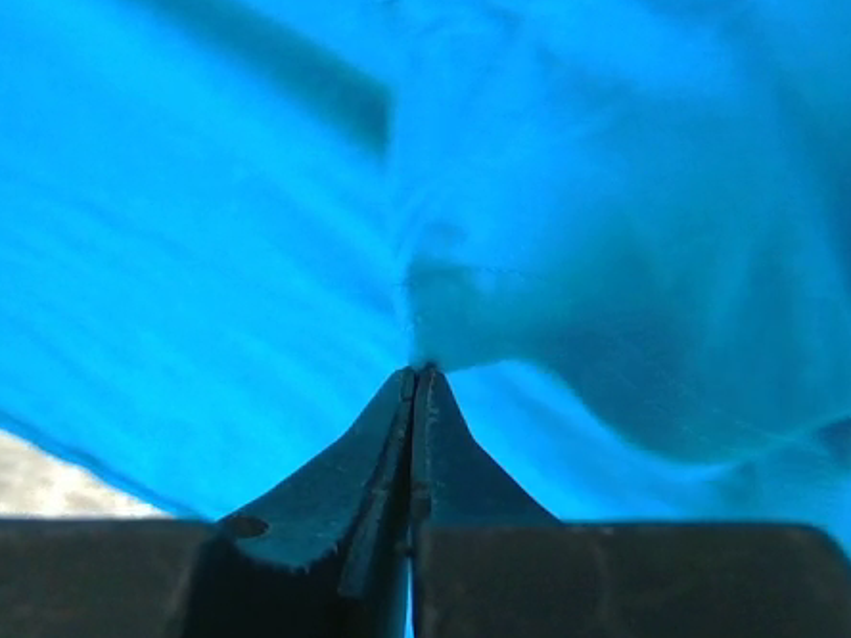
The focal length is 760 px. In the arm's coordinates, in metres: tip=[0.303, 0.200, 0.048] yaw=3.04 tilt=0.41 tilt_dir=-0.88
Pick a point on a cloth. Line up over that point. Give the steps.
Cloth: at (648, 135)
Spot straight below the gripper: (464, 299)
Gap right in the picture ≈ 0.036 m
Gap up in the picture ≈ 0.042 m
Picture right, in the arm's axes = (cos(yaw), sin(yaw)) = (cos(3.04), sin(3.04)) = (-0.995, 0.101)
Picture up, in the arm's axes = (-sin(yaw), cos(yaw)) = (-0.101, -0.995)
Move = gap right × picture right + gap up × picture up = 0.036 × (-0.995, 0.101) + 0.042 × (-0.101, -0.995) = (-0.040, -0.038) m
Goal = tip + move = (0.303, 0.200) + (-0.040, -0.038) = (0.263, 0.162) m
Length of the move = √((-0.040)² + (-0.038)²) = 0.055 m
Lined up before moving (within 0.02 m)? 0.055 ≥ 0.02, so no
